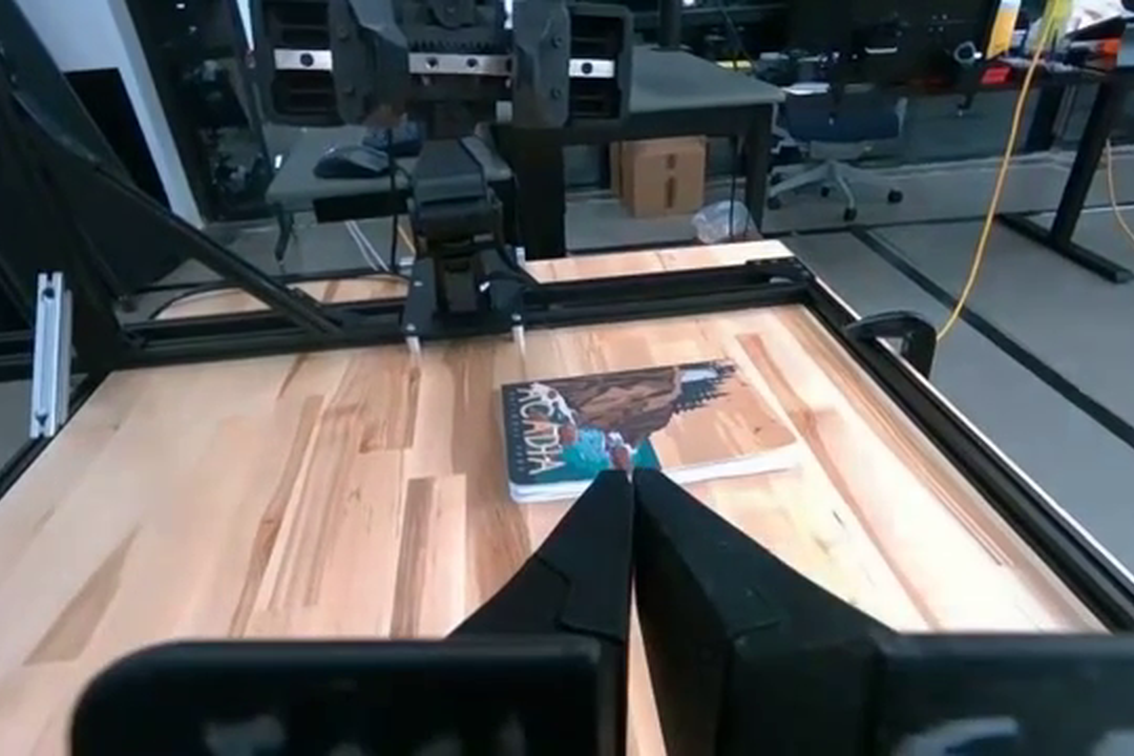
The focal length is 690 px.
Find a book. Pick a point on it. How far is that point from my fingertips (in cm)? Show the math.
Where the fingertips would meet: pixel (638, 493), depth ≈ 10.9 cm
Book: pixel (673, 418), depth ≈ 55.3 cm
Forward = object depth - fingertip depth = 55.3 - 10.9 = 44.4 cm
Right of the fingertips ≈ 7.1 cm
Down from the fingertips ≈ 1.5 cm
Distance = sqrt(forward^2 + right^2 + down^2) = sqrt(44.4^2 + 7.1^2 + 1.5^2) = 45.0 cm
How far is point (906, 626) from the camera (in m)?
0.388
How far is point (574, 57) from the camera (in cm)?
35.0
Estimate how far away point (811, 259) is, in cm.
279.8
